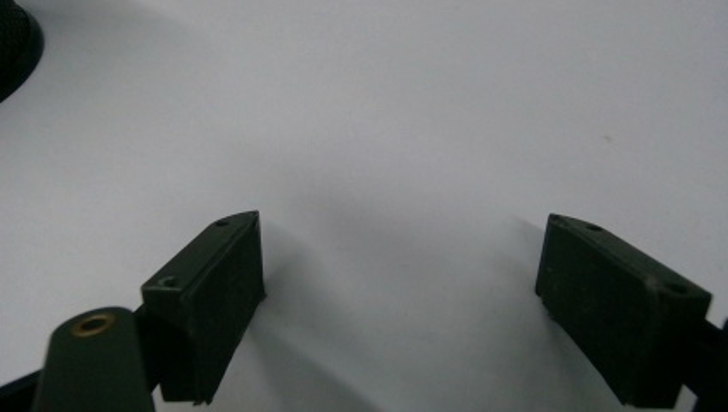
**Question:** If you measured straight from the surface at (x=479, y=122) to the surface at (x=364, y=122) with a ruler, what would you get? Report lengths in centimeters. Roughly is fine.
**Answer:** Approx. 4 centimeters

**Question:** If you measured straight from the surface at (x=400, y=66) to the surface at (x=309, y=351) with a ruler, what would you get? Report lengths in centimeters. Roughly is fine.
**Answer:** Approx. 11 centimeters

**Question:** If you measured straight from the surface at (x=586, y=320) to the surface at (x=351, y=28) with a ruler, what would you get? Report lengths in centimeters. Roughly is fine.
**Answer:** Approx. 14 centimeters

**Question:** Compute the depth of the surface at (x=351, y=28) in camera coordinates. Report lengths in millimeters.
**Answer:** Approx. 156 millimeters

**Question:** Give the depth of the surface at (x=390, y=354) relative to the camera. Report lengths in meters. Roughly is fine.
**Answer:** Approx. 0.09 meters

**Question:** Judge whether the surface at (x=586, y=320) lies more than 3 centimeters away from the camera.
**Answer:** Yes

